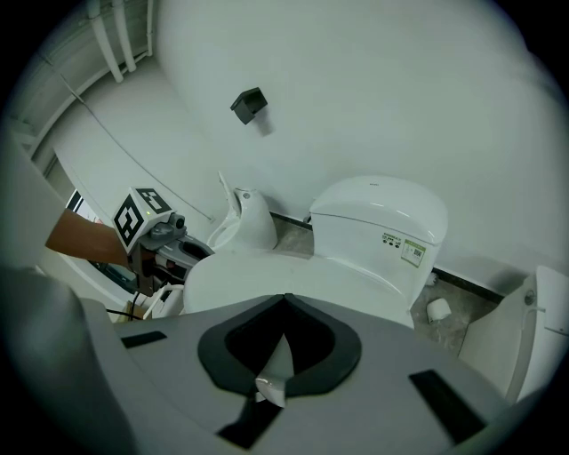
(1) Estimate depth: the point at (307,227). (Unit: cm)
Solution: 125.9 cm.
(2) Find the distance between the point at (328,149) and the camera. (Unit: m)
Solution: 0.532 m or so.
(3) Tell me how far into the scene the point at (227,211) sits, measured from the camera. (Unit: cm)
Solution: The camera is 167.0 cm from the point at (227,211).
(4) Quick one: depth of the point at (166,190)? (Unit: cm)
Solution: Depth: 116.6 cm.
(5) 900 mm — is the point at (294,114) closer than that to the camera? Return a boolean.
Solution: true
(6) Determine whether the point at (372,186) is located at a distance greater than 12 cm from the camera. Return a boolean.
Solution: true
